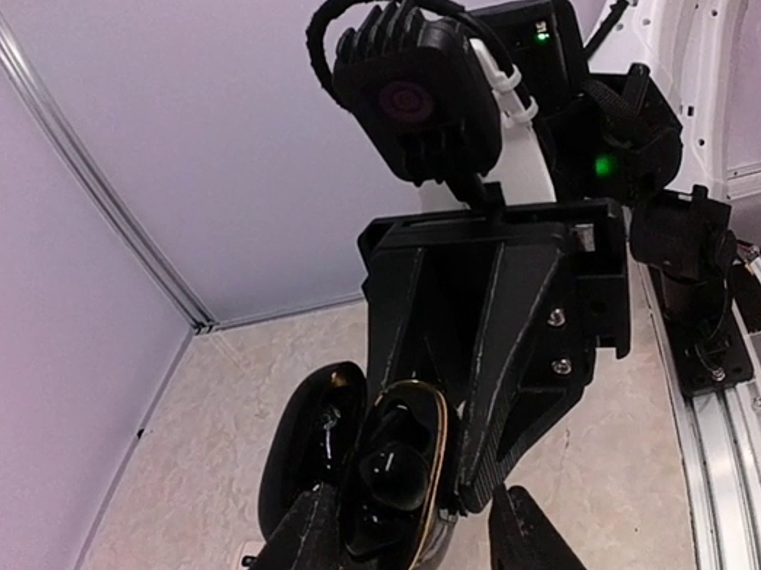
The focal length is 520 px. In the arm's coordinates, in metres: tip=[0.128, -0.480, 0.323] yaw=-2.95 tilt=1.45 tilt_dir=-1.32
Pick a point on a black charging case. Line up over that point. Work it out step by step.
Black charging case: pixel (402, 489)
Going straight down, the gripper lands at: (440, 537)
Error right in the picture ≈ -0.006 m
Error up in the picture ≈ 0.010 m
Picture right, in the arm's axes = (cos(yaw), sin(yaw)) = (cos(-2.95), sin(-2.95)) = (-0.982, -0.190)
Picture up, in the arm's axes = (-sin(yaw), cos(yaw)) = (0.190, -0.982)
Move = error right × picture right + error up × picture up = -0.006 × (-0.982, -0.190) + 0.010 × (0.190, -0.982) = (0.008, -0.009) m
Target = tip + move = (0.128, -0.480) + (0.008, -0.009) = (0.136, -0.489) m
Distance to move = √(0.008² + (-0.009)²) = 0.012 m
Lined up before moving (within 0.02 m)? 0.012 < 0.02, so yes
